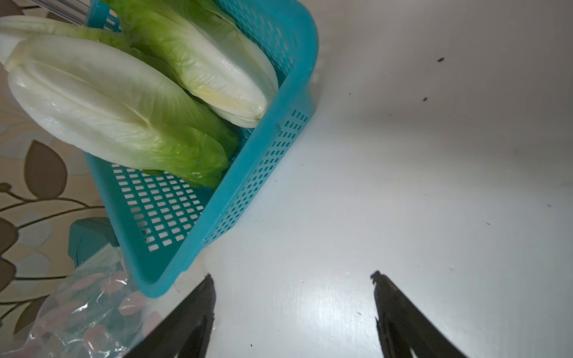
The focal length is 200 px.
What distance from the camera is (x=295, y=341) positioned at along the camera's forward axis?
0.232 m

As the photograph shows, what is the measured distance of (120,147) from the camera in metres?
0.173

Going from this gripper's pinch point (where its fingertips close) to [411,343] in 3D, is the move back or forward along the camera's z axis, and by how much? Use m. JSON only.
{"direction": "back", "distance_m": 0.031}

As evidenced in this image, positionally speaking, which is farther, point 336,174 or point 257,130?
point 336,174

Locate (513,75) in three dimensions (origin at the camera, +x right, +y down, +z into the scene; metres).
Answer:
(0.175, -0.073, 0.157)

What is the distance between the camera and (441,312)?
17.1cm

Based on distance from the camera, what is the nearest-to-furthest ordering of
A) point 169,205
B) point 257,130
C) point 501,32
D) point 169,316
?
1. point 169,316
2. point 257,130
3. point 501,32
4. point 169,205

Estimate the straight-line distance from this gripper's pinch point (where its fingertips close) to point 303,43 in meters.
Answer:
0.131

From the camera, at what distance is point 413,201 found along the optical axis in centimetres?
18.4

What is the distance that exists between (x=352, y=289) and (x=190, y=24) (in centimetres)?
28.2

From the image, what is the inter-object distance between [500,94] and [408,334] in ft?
0.634

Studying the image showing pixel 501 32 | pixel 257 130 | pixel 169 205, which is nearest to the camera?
pixel 257 130

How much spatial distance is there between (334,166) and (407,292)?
129 mm

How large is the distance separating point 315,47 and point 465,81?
142mm

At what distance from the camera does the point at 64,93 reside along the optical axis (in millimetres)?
141

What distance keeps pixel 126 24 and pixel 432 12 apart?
282 millimetres

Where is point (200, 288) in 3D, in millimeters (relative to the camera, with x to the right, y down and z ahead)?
(-38, 44, 84)

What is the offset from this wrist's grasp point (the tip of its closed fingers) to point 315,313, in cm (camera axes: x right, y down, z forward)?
(2.6, 9.2, 12.7)

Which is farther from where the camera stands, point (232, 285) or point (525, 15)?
point (232, 285)

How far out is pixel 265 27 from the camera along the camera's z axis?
0.550 feet

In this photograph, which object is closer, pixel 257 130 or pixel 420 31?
pixel 257 130

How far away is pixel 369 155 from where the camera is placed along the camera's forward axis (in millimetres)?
203

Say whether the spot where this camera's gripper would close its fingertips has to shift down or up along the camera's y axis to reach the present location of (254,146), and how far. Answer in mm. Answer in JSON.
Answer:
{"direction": "up", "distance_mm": 70}

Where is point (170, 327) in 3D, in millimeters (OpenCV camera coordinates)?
(-40, 47, 66)

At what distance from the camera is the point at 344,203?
212mm

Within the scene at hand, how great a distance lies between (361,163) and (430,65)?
0.101 metres

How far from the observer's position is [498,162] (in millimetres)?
159
